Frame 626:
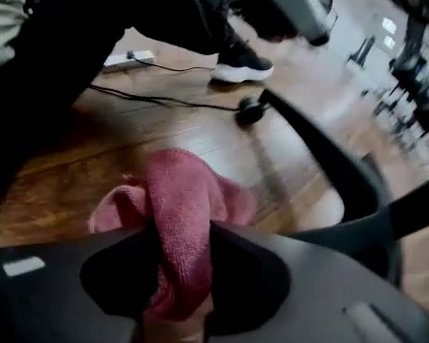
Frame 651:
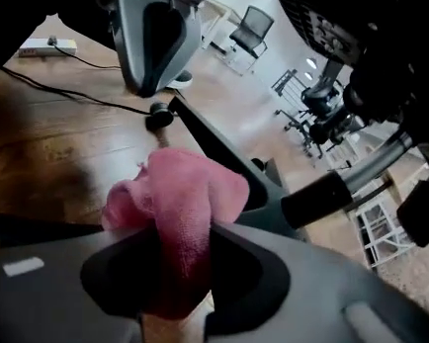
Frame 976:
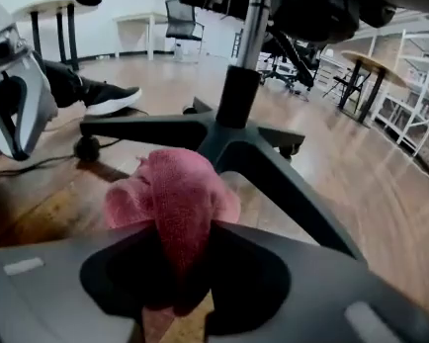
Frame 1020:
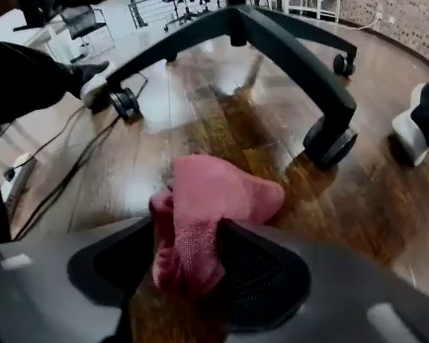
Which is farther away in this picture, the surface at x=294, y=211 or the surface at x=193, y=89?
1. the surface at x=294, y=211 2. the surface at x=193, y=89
2
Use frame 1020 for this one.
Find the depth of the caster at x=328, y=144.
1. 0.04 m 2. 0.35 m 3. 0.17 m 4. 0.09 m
3
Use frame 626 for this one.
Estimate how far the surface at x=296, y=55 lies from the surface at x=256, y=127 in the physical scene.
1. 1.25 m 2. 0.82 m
1
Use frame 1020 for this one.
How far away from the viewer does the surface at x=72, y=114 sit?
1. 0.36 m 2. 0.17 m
1
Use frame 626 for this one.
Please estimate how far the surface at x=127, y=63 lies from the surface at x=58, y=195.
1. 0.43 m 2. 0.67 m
1
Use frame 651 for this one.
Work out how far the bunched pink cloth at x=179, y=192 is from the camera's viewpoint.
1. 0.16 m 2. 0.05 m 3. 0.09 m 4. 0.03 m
3
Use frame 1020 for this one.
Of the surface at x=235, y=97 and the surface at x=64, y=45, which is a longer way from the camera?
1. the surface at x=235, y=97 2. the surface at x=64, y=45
2
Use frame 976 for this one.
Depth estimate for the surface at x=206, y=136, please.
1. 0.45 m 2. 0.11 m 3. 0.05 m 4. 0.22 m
4
